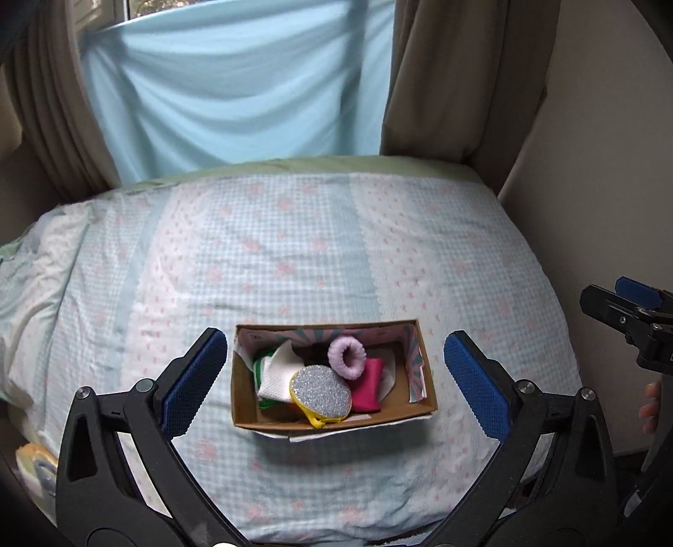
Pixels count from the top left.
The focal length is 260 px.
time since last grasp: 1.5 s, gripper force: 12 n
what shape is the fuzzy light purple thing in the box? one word ring
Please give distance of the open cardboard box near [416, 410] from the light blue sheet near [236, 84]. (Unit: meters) ~1.030 meters
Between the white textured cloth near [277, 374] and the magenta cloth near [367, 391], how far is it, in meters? ~0.158 meters
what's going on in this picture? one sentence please a gripper with blue pads is held over a bed with a patterned cover, where an open cardboard box holds a few small colorful items.
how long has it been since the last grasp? 1.5 seconds
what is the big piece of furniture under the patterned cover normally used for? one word sleeping
